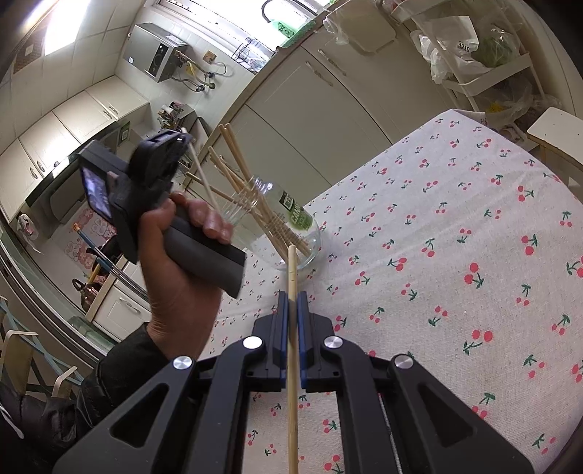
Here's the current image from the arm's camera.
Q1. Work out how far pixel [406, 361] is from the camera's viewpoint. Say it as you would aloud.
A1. Sixty-one millimetres.

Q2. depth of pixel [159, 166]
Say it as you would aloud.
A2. One hundred eighty-five millimetres.

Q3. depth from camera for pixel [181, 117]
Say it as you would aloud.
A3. One thousand three hundred seventy-nine millimetres.

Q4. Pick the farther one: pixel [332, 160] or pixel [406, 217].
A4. Pixel [332, 160].

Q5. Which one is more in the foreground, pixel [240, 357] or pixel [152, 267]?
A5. Pixel [240, 357].

